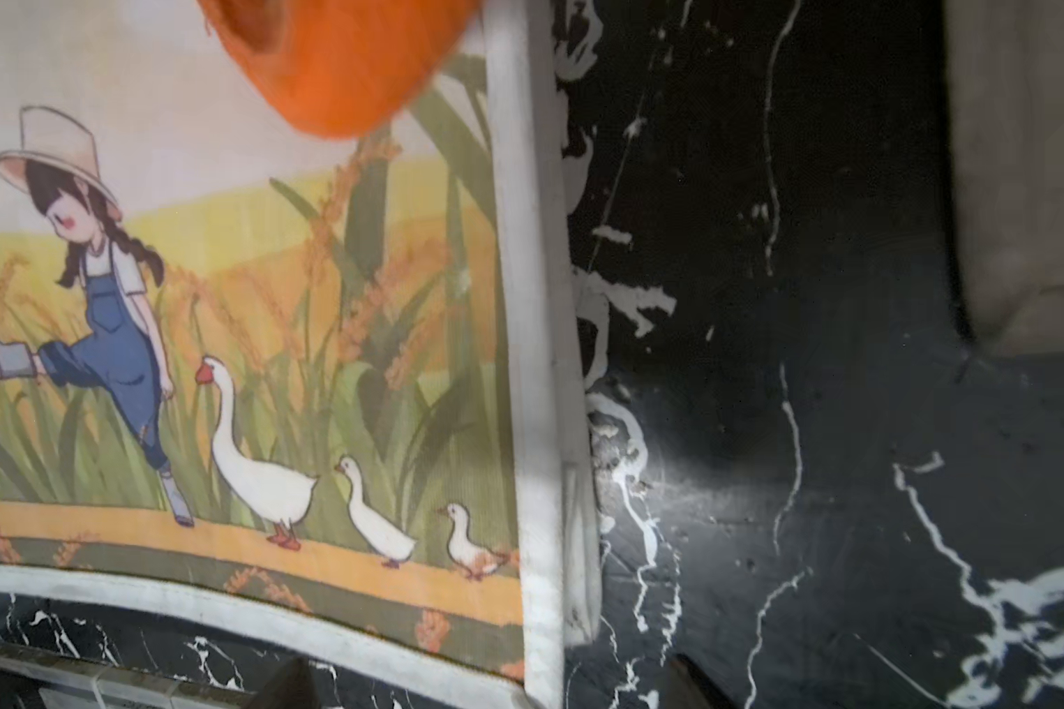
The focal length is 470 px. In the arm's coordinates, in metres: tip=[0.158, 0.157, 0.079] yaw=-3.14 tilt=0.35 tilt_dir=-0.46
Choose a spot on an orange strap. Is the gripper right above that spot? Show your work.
Orange strap: pixel (339, 51)
Where the gripper would land: (538, 556)
Offset right in the image ≈ -0.051 m
Offset up in the image ≈ 0.118 m
Image right, in the arm's axes = (cos(yaw), sin(yaw)) = (cos(-3.14), sin(-3.14)) = (-1.000, -0.002)
Image up, in the arm's axes = (-sin(yaw), cos(yaw)) = (0.002, -1.000)
Move = offset right × image right + offset up × image up = -0.051 × (-1.000, -0.002) + 0.118 × (0.002, -1.000) = (0.051, -0.118) m
Goal = tip + move = (0.158, 0.157) + (0.051, -0.118) = (0.209, 0.039) m
Length of the move = √(0.051² + (-0.118)²) = 0.129 m
Lined up (within 0.02 m)? 0.129 ≥ 0.02, so no
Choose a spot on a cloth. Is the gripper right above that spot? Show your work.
Cloth: pixel (111, 359)
Where the gripper would land: (538, 556)
Offset right in the image ≈ -0.162 m
Offset up in the image ≈ 0.040 m
Image right, in the arm's axes = (cos(yaw), sin(yaw)) = (cos(-3.14), sin(-3.14)) = (-1.000, -0.002)
Image up, in the arm's axes = (-sin(yaw), cos(yaw)) = (0.002, -1.000)
Move = offset right × image right + offset up × image up = -0.162 × (-1.000, -0.002) + 0.040 × (0.002, -1.000) = (0.162, -0.040) m
Goal = tip + move = (0.158, 0.157) + (0.162, -0.040) = (0.320, 0.117) m
Length of the move = √(0.162² + (-0.040)²) = 0.167 m
Lined up (within 0.02 m)? 0.167 ≥ 0.02, so no
